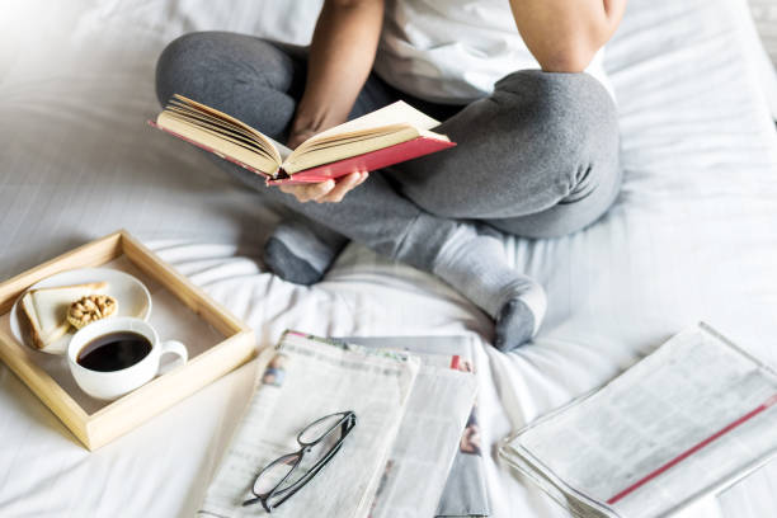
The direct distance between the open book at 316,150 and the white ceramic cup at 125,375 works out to 27 centimeters.
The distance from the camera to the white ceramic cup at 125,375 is 105 centimeters.
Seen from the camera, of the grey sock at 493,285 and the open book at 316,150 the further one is the grey sock.
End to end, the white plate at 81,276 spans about 14 centimeters.
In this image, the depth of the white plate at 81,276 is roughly 117 centimeters.
